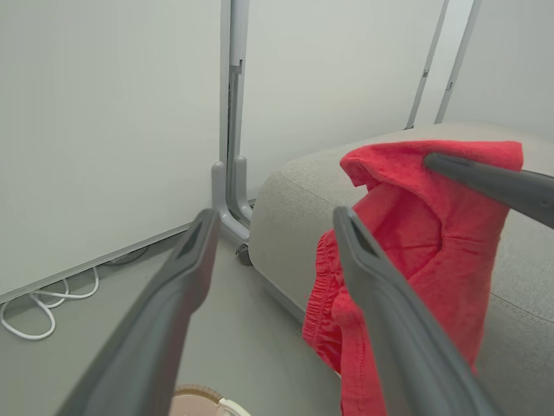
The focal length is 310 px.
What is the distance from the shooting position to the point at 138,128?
64.4cm

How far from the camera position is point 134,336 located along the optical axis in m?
0.064

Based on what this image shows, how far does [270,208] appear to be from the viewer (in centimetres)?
59.2

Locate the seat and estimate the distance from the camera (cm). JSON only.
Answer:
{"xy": [540, 303], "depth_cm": 32.8}

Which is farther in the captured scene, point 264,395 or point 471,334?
point 264,395

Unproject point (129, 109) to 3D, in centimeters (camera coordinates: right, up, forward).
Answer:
(-30.2, 20.2, 61.6)

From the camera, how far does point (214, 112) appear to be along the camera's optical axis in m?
0.758

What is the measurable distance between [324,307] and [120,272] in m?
0.687

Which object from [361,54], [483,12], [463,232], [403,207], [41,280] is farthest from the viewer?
[483,12]

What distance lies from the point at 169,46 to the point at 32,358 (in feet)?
2.190

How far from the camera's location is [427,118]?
1.437m

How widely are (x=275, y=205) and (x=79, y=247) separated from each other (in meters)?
0.448

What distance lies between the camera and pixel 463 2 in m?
1.174

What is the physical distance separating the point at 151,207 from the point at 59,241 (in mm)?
198

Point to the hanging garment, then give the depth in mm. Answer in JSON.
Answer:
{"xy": [423, 228], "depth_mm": 206}

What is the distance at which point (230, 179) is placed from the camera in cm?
90.5

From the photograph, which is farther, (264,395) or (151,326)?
(264,395)

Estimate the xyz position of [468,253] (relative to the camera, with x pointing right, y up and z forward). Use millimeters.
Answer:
(120, -28, 186)

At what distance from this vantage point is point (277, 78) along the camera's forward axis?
840 mm
